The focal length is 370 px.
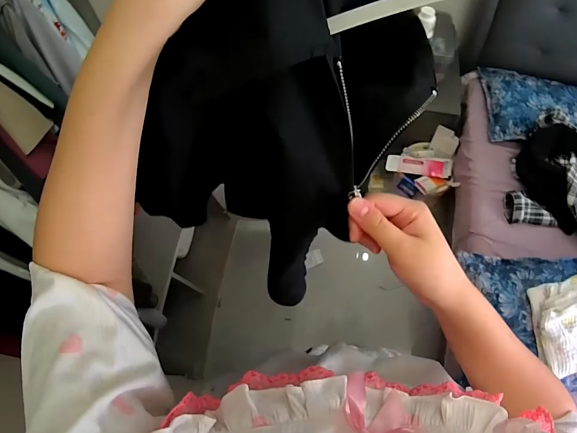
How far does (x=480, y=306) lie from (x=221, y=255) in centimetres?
133.8

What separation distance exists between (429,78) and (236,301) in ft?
4.632

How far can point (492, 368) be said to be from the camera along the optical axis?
0.932 ft

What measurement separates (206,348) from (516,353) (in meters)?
1.296

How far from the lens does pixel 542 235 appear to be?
0.952m

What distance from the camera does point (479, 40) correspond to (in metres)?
1.100

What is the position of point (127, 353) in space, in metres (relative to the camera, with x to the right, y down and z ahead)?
(-0.119, 0.097, 0.235)

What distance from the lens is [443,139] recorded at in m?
1.282

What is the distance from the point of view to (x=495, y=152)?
1.073m

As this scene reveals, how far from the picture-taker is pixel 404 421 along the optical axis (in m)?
0.241

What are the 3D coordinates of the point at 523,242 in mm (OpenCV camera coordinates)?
(710, 85, 956)

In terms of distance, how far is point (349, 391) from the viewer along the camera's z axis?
25.0cm

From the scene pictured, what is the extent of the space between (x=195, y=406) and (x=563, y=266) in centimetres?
102.1

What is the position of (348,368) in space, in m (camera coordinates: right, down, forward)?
(0.055, 0.153, 0.344)

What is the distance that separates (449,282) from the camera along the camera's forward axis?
28.1 cm

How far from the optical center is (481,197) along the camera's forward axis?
1.043 m
